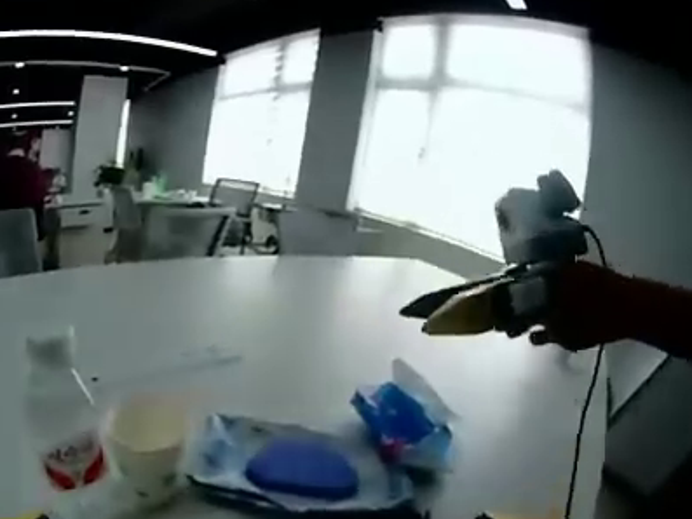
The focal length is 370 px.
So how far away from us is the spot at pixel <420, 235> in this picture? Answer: 247.8 centimeters.
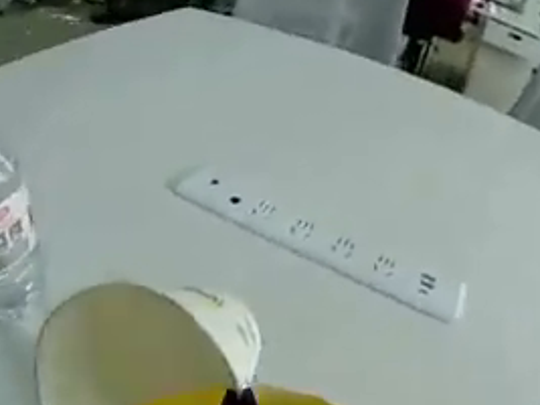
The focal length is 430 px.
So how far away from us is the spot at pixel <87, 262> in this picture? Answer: 33.3 centimeters.
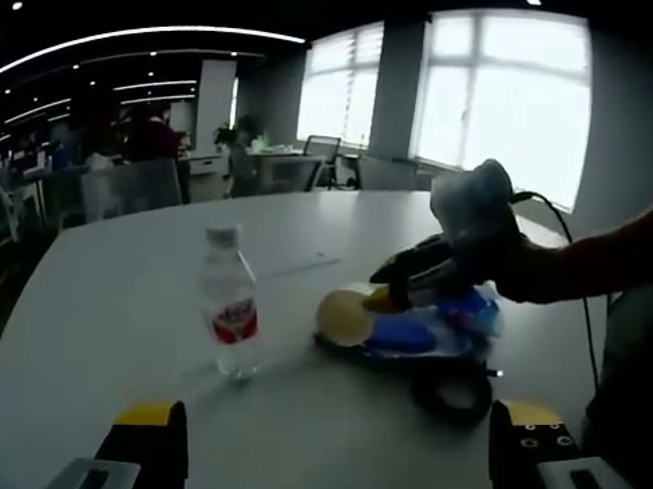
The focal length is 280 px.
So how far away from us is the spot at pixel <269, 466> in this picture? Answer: 19.6 centimeters.
